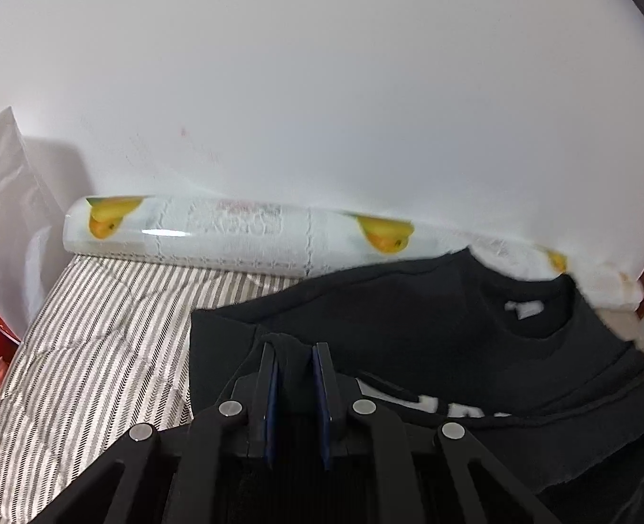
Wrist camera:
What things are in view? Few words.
Black top, fruit-print roll, striped bedding, white wall, gripper

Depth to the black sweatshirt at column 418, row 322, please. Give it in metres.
Roughly 0.185 m.

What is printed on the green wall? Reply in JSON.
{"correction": "The wall is white, not green, and has no print, only a few faint marks."}

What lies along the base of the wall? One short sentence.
It is a white roll printed with yellow fruit.

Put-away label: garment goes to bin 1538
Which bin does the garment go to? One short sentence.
The garment goes to bin 1538.

